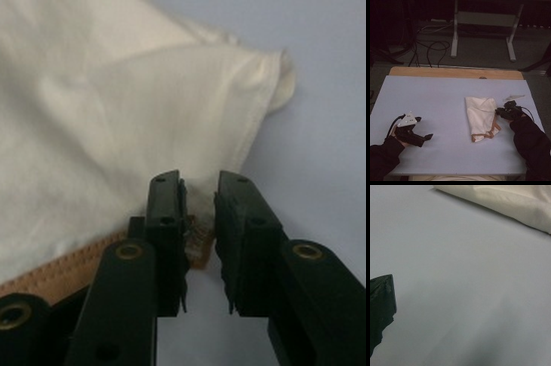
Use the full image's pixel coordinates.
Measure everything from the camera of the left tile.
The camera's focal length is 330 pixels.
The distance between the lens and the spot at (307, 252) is 6.9 cm.
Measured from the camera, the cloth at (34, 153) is 12.9 cm away.
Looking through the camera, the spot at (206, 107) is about 14.3 cm away.
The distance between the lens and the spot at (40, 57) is 15.8 cm.
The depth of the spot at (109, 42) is 16.4 cm.
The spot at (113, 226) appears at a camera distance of 12.0 cm.
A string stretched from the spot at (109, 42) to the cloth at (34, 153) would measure 7.2 cm.
